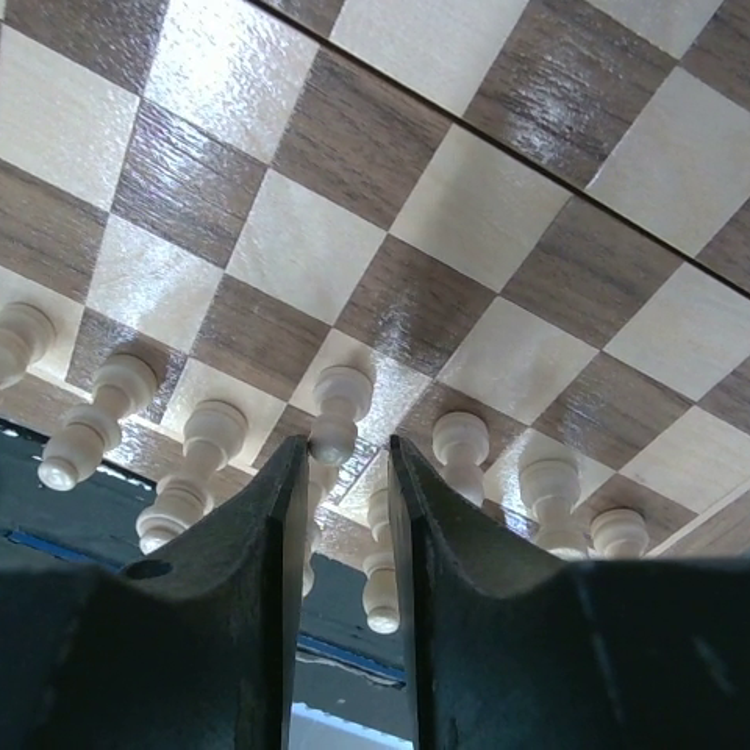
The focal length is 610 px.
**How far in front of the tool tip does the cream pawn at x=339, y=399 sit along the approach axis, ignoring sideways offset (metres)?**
0.015 m.

